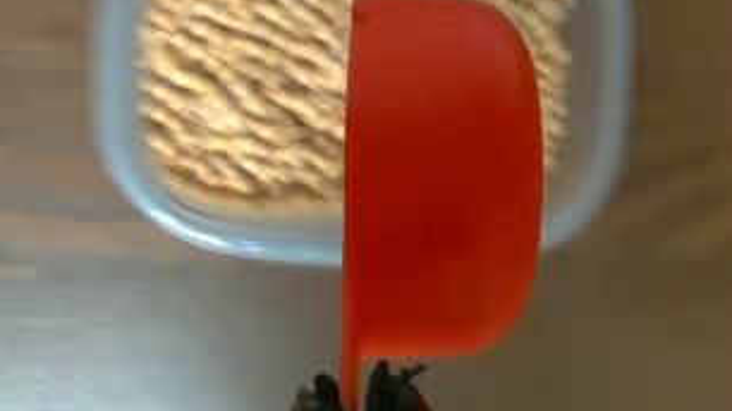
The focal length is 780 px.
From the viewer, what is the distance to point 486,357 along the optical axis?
33.2 cm

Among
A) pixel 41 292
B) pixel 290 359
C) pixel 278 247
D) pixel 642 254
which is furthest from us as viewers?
pixel 642 254

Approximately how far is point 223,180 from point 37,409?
13.3 cm

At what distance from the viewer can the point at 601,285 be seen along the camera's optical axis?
1.110 feet

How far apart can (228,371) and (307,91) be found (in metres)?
0.13

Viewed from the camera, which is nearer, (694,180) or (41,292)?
(41,292)

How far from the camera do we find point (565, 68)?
26.3 centimetres

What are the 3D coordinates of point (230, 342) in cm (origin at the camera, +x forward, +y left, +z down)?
(31.0, 5.4, 5.4)

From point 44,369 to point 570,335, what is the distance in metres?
0.22

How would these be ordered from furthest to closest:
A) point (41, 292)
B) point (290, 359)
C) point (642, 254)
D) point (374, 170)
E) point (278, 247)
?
point (642, 254) → point (290, 359) → point (41, 292) → point (278, 247) → point (374, 170)

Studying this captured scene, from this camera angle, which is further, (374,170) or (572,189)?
(572,189)

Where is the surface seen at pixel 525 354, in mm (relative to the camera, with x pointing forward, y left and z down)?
(336, -67, 63)

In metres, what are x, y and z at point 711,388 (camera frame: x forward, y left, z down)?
(0.355, -0.154, 0.081)

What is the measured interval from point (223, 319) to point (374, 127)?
8.86 inches

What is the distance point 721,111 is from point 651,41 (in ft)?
0.15

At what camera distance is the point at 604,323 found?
0.34 metres

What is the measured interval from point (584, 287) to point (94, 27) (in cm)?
22.6

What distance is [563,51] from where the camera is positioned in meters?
0.26

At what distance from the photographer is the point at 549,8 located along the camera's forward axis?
0.26 meters

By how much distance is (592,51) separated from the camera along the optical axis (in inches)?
10.01

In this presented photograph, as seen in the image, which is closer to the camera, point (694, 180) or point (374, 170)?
point (374, 170)

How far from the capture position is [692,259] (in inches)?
13.58

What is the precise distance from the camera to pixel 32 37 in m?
0.28
